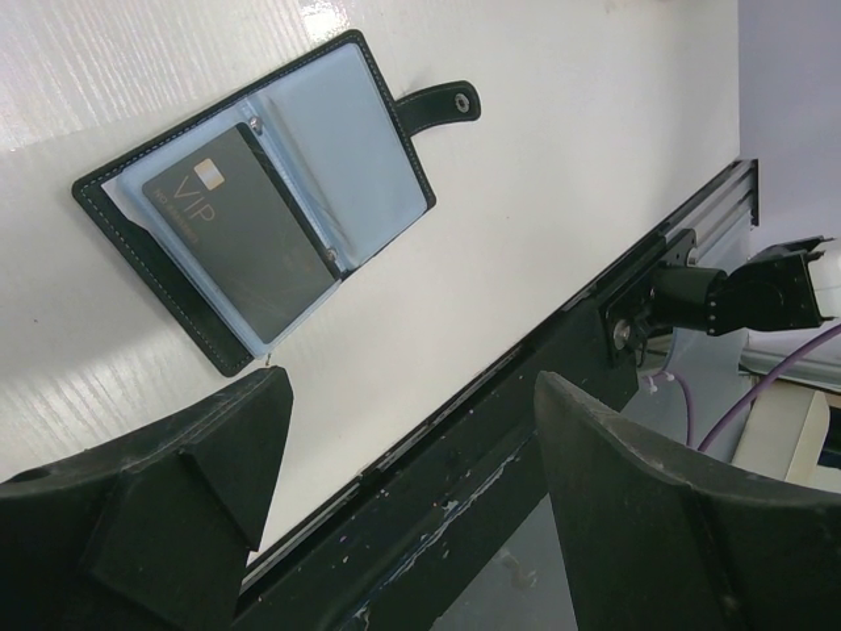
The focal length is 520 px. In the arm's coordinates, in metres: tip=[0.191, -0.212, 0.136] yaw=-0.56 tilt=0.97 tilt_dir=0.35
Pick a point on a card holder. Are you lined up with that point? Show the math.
Card holder: at (252, 207)
Where the gripper would land if lowered vertically: (247, 320)
Error right in the picture ≈ 0.005 m
Error up in the picture ≈ 0.052 m
Picture right, in the arm's axes = (cos(yaw), sin(yaw)) = (cos(-0.56), sin(-0.56)) = (0.847, -0.531)
Picture up, in the arm's axes = (-sin(yaw), cos(yaw)) = (0.531, 0.847)
Move = error right * picture right + error up * picture up = 0.005 * (0.847, -0.531) + 0.052 * (0.531, 0.847) = (0.032, 0.041) m
Goal = tip + move = (0.191, -0.212) + (0.032, 0.041) = (0.223, -0.171) m
Distance to move = sqrt(0.032^2 + 0.041^2) = 0.052 m
Lined up (within 0.02 m)? 0.052 >= 0.02, so no
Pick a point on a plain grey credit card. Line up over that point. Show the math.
Plain grey credit card: at (224, 197)
Where the gripper would land if lowered vertically: (247, 320)
Error right in the picture ≈ -0.008 m
Error up in the picture ≈ 0.055 m
Picture right, in the arm's axes = (cos(yaw), sin(yaw)) = (cos(-0.56), sin(-0.56)) = (0.847, -0.531)
Picture up, in the arm's axes = (-sin(yaw), cos(yaw)) = (0.531, 0.847)
Move = error right * picture right + error up * picture up = -0.008 * (0.847, -0.531) + 0.055 * (0.531, 0.847) = (0.022, 0.051) m
Goal = tip + move = (0.191, -0.212) + (0.022, 0.051) = (0.213, -0.161) m
Distance to move = sqrt(0.022^2 + 0.051^2) = 0.056 m
Lined up to begin with (within 0.02 m)? 0.056 >= 0.02, so no
